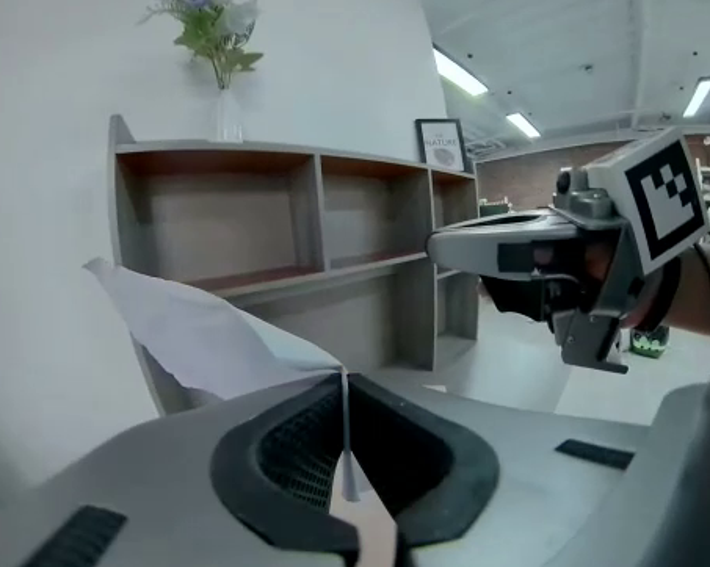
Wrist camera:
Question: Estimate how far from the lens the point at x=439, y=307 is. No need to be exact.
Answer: The point at x=439, y=307 sits about 879 mm away.

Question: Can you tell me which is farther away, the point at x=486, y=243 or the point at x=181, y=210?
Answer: The point at x=181, y=210 is the more distant one.

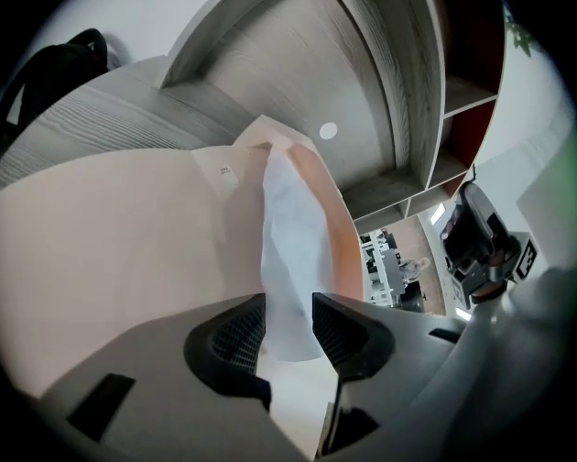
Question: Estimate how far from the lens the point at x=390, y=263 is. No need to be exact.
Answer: The point at x=390, y=263 sits about 2209 mm away.

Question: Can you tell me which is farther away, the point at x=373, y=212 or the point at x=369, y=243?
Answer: The point at x=369, y=243 is the more distant one.

